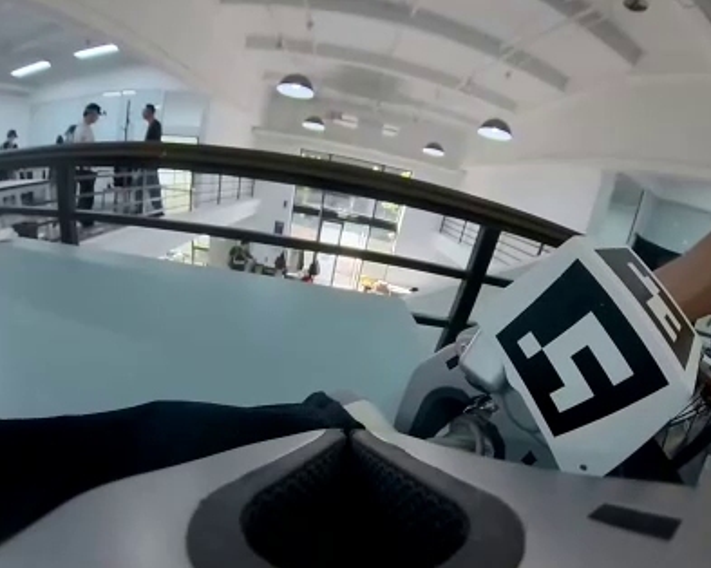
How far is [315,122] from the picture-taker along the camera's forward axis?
5769 mm

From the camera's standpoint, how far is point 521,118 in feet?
16.058

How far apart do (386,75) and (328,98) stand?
1539 millimetres

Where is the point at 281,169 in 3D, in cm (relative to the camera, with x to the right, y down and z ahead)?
(-19.2, -30.3, 67.6)

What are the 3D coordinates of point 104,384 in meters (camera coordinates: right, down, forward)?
(-0.260, 0.102, 0.211)

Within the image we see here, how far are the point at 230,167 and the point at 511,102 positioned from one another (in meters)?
6.243

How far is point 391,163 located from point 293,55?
10.760 ft

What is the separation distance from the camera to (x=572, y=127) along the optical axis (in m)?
3.729

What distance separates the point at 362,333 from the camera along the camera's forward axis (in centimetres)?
44.7

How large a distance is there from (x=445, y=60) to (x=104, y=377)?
581.7cm

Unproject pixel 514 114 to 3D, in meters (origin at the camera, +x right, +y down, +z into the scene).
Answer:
(3.378, -3.602, 4.895)

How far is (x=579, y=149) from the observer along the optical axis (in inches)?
142.59

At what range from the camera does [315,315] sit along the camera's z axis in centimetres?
46.9

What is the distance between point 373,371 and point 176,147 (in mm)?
766

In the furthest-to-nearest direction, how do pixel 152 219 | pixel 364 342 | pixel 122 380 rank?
pixel 152 219 > pixel 364 342 > pixel 122 380

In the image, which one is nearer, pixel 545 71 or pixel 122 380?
pixel 122 380

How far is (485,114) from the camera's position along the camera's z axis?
521.0cm

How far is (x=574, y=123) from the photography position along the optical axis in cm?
368.5

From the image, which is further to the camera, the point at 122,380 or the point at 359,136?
the point at 359,136

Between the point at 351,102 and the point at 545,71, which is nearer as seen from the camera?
the point at 545,71

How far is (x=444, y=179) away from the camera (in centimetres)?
661.3

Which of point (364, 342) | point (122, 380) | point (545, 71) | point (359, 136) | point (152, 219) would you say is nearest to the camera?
point (122, 380)

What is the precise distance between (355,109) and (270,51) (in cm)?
226.0
